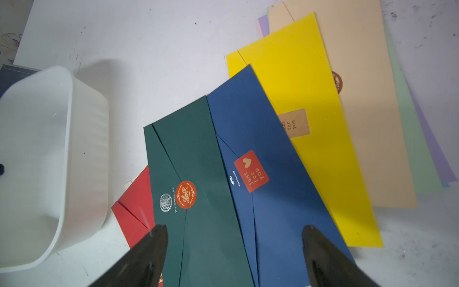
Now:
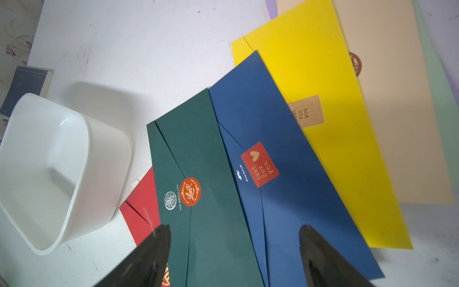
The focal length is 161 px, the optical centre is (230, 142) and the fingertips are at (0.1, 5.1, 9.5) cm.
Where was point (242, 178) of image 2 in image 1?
[234, 183]
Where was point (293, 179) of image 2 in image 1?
[282, 185]
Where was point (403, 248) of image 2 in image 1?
[376, 247]
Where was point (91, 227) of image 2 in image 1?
[82, 236]
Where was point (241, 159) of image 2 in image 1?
[234, 166]
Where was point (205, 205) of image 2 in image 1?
[200, 208]
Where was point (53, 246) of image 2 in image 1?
[44, 257]
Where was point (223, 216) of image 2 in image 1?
[217, 218]
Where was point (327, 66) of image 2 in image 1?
[312, 82]
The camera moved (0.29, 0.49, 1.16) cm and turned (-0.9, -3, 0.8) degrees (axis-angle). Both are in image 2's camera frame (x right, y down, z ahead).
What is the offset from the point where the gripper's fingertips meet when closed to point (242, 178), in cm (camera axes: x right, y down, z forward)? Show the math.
In image 1: (234, 183)
Lens distortion: small
With the camera's turn undone = (234, 183) rotated by (0.9, 3, -0.8) degrees = (243, 180)
Shift in y = 180 − 178 = 2 px, too small to triangulate
Estimated depth ≈ 17.4 cm
Right of the camera ≈ 1.2 cm
Down from the camera ≈ 3.6 cm
From the fingertips = (right, down, depth) − fingertips = (1.2, 3.6, 17.4) − (0.1, 5.1, 9.5) = (1.1, -1.5, 7.9) cm
Between the fingers? no
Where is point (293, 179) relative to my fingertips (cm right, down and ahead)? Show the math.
In image 1: (282, 185)
Lens distortion: small
With the camera's turn undone = (282, 185) rotated by (0.9, 3, -0.8) degrees = (292, 182)
Shift in y = 182 − 179 = 3 px, too small to triangulate
Estimated depth ≈ 15.6 cm
Right of the camera ≈ 6.1 cm
Down from the camera ≈ 3.4 cm
From the fingertips = (right, down, depth) − fingertips = (6.1, 3.4, 15.6) − (0.1, 5.1, 9.5) = (6.0, -1.7, 6.1) cm
Between the fingers? no
